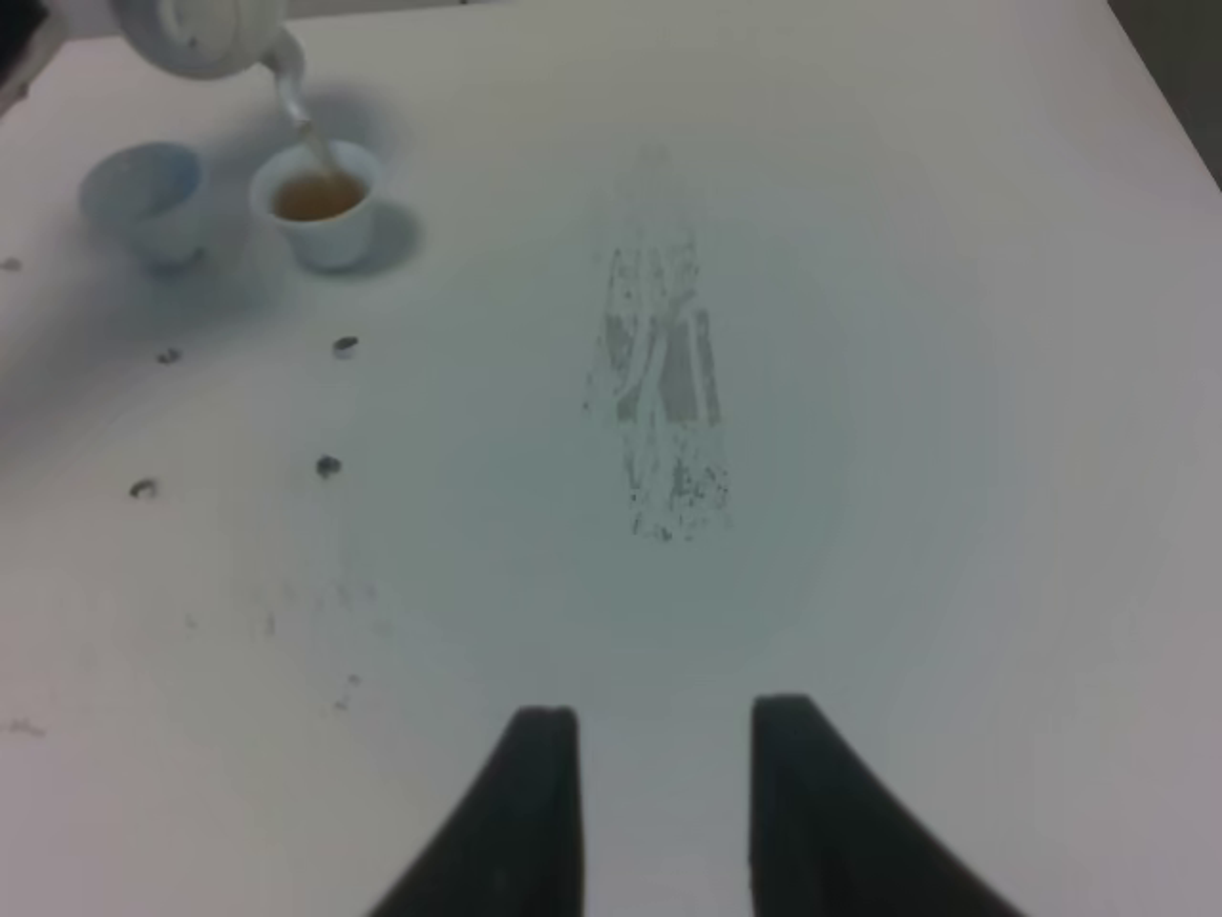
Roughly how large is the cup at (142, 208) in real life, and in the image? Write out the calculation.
Physical size ≈ 5.2 cm
Edges: (142, 146), (142, 262)
Size in the image = 262 - 146 = 116 px
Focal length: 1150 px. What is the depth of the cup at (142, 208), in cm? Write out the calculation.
Depth = focal length · physical size / size in the image = 1150 · 5.2 / 116 = 51.6 cm
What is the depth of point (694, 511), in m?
0.43
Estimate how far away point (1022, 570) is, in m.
0.41
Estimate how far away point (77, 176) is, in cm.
59.3
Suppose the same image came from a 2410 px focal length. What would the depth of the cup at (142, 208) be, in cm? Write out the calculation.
Depth = focal length · physical size / size in the image = 2410 · 5.2 / 116 = 108.0 cm
